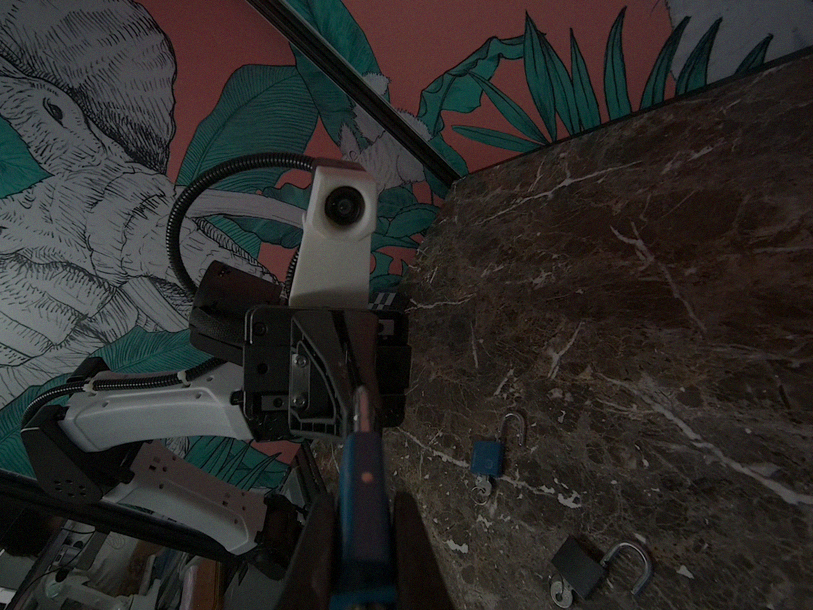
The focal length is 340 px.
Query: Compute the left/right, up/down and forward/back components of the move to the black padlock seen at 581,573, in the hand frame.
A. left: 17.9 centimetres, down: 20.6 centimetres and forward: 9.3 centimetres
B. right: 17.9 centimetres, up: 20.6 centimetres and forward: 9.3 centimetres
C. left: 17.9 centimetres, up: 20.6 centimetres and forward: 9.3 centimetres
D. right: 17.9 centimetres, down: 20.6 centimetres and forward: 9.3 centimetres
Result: D.
